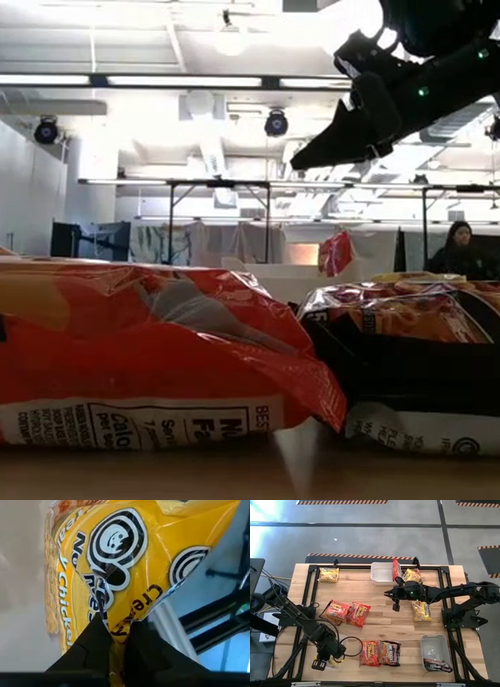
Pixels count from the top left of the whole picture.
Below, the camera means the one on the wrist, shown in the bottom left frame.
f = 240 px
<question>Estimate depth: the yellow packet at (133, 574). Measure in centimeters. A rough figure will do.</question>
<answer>Looks like 8 cm.</answer>
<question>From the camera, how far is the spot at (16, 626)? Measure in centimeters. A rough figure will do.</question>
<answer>The camera is 23 cm from the spot at (16, 626).</answer>
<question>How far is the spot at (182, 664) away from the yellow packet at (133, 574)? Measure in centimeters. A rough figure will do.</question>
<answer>Just about 3 cm.</answer>
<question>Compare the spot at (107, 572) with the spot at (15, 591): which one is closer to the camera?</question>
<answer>The spot at (107, 572) is nearer.</answer>
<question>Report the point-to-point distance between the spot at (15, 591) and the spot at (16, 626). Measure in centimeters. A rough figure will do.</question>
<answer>Close to 4 cm.</answer>
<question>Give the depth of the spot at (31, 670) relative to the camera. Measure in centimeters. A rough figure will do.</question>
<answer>Roughly 27 cm from the viewpoint.</answer>
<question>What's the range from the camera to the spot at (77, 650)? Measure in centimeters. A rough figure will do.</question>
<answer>The camera is 7 cm from the spot at (77, 650).</answer>
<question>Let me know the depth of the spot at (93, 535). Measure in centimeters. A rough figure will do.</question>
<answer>The camera is 9 cm from the spot at (93, 535).</answer>
